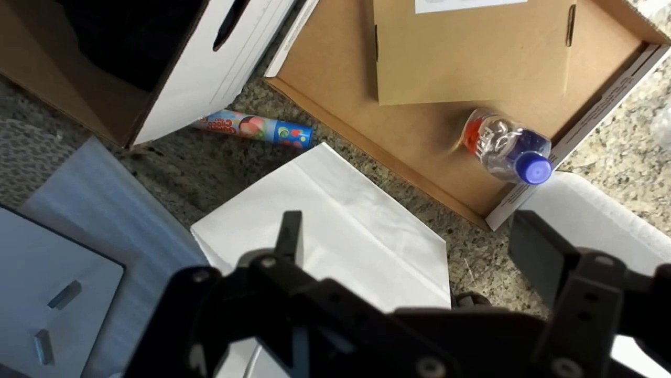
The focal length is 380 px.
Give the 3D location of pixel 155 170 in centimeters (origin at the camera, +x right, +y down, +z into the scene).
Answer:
(-23.6, -2.4, 49.6)

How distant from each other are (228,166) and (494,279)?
18.94 inches

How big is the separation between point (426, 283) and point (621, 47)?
1.344 feet

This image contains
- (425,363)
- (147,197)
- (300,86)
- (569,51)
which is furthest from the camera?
(300,86)

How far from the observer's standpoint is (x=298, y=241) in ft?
0.433

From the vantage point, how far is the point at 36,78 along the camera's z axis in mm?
334

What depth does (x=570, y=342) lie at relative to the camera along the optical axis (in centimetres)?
7.6

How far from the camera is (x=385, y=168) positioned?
0.592 metres

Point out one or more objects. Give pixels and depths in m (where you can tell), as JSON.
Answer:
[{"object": "flat brown carton", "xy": [471, 63], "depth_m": 0.482}, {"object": "clear bottle", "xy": [508, 146]}, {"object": "cardboard tray", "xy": [357, 121], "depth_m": 0.563}, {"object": "colourful tube", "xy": [257, 128], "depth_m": 0.548}]

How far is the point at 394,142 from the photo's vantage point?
571 millimetres

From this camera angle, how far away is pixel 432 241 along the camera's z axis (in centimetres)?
51.8

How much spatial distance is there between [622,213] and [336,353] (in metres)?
0.482

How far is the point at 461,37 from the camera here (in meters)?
0.474

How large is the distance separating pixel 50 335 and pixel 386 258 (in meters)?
0.538

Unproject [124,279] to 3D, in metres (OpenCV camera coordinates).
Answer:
(-0.303, 0.127, 0.547)

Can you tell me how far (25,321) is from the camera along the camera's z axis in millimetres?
572

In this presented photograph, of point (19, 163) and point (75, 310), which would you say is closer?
point (19, 163)

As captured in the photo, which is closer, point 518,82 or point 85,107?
point 85,107
